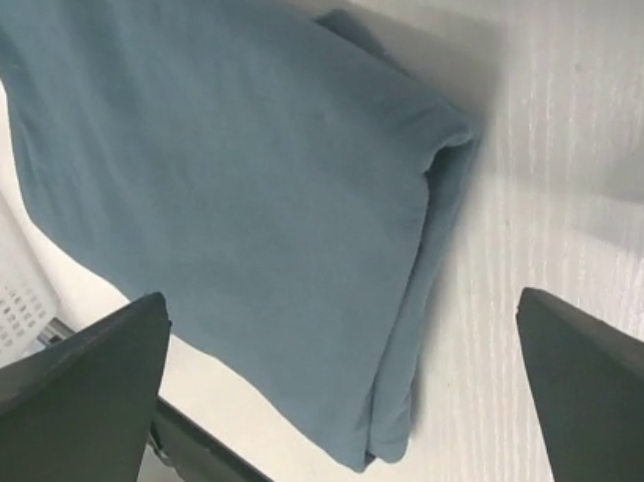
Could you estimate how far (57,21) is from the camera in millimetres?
248

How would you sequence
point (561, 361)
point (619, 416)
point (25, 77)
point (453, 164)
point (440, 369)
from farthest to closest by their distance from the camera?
point (25, 77) → point (440, 369) → point (453, 164) → point (561, 361) → point (619, 416)

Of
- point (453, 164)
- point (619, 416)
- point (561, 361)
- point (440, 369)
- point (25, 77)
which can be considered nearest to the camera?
point (619, 416)

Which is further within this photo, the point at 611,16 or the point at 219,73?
the point at 219,73

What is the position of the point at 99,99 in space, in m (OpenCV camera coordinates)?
(-0.094, -0.060, 0.262)

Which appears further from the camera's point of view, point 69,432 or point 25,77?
point 25,77

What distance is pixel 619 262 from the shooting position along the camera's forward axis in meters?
0.166

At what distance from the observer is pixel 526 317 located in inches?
5.61

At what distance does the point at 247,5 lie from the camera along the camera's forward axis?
0.638 ft

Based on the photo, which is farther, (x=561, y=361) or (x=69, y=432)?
(x=561, y=361)

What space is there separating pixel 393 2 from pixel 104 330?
12.2cm

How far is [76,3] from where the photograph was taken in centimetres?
23.8

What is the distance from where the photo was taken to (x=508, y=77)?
0.537ft

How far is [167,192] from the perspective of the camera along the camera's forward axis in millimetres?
276

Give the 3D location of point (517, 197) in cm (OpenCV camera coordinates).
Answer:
(5.8, -1.3, 17.9)

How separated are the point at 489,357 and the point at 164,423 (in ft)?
1.517

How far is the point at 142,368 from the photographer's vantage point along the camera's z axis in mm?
132

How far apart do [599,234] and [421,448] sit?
170 millimetres

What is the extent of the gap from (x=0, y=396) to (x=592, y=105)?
0.462ft

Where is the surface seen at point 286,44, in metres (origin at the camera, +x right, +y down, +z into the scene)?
(-0.011, -0.060, 0.187)

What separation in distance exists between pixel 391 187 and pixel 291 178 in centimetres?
4.4

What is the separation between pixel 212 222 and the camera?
0.269 meters

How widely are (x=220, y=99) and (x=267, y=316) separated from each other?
0.106 meters
